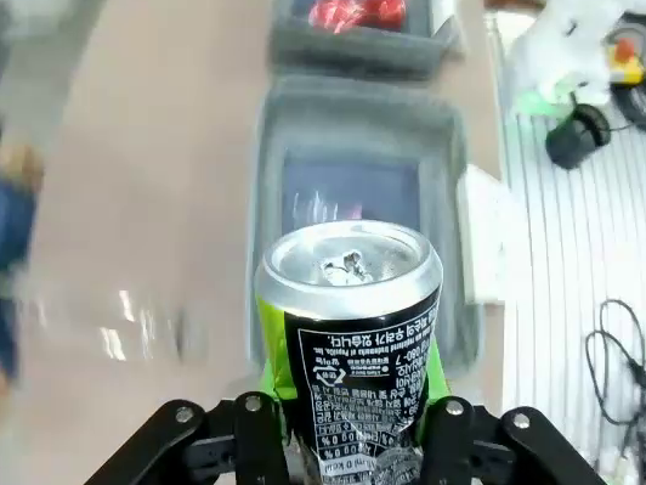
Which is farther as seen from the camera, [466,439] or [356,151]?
[356,151]

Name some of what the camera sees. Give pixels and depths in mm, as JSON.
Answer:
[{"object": "dark can", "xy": [352, 338], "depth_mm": 100}]

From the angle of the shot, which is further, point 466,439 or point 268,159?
point 268,159

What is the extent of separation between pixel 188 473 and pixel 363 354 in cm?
5.4

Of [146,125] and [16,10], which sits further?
[16,10]

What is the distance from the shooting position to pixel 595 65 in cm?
62.1

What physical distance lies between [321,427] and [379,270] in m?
0.045

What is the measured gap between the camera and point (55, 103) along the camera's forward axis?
1376 mm

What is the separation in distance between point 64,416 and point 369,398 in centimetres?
49.1

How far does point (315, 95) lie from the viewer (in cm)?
46.3

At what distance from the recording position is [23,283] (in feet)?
1.539

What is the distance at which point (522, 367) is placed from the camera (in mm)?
602

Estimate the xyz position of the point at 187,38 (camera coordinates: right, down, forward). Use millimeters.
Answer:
(-189, -286, 553)

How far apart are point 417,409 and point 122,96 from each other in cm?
56.6

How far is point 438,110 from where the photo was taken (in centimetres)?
46.0

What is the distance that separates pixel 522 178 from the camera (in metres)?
0.683

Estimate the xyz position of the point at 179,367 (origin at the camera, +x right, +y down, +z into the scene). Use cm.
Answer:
(-16.0, 13.8, 45.8)

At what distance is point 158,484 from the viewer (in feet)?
0.282
